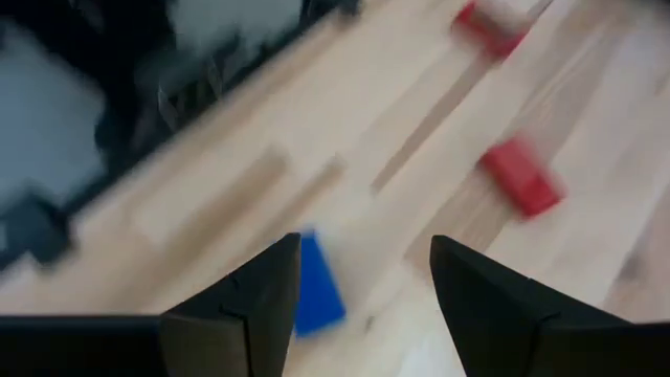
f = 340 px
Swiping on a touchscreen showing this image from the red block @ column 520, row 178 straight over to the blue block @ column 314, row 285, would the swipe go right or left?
Left.

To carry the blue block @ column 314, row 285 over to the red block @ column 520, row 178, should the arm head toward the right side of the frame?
Yes.

